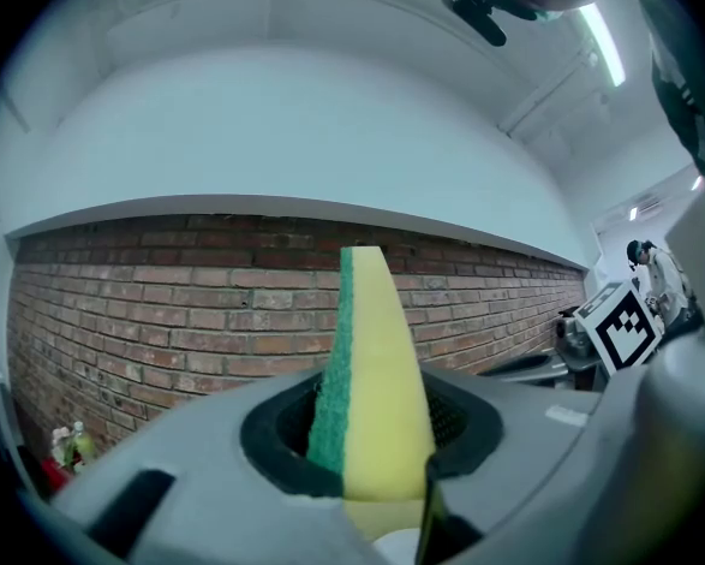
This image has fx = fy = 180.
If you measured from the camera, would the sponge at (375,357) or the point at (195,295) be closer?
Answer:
the sponge at (375,357)
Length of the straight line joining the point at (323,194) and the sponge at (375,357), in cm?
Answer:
roughly 44.1 centimeters
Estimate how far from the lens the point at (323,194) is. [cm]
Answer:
roughly 42.9 centimeters
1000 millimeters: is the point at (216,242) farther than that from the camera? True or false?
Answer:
false
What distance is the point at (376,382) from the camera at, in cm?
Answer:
roughly 7.2 centimeters
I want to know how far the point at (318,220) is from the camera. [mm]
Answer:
roughly 563 millimeters
